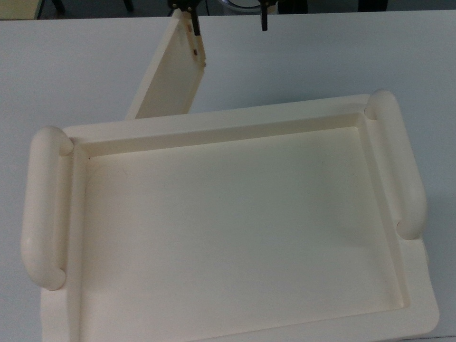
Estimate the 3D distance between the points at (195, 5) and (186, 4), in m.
0.011
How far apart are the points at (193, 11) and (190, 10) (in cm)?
0.3
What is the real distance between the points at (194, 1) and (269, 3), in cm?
9.6
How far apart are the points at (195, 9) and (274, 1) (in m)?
0.105
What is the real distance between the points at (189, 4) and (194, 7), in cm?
0.8
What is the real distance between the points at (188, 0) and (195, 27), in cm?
3.8
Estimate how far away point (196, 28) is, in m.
0.571
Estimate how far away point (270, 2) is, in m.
0.553
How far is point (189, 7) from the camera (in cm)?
54.3
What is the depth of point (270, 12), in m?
0.571
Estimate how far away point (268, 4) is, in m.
0.554
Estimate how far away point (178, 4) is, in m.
0.538
